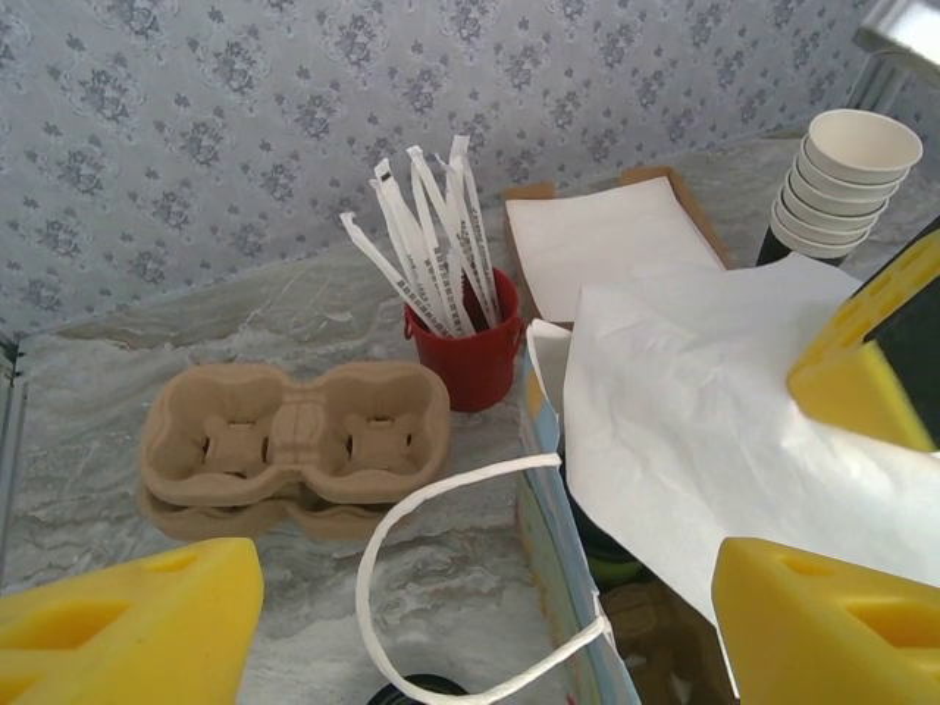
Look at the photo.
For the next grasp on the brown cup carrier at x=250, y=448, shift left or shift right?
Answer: Left
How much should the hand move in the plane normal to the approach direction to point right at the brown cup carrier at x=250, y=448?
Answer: Left: 177 millimetres / down: 182 millimetres
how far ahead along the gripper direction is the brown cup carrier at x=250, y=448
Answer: 292 millimetres
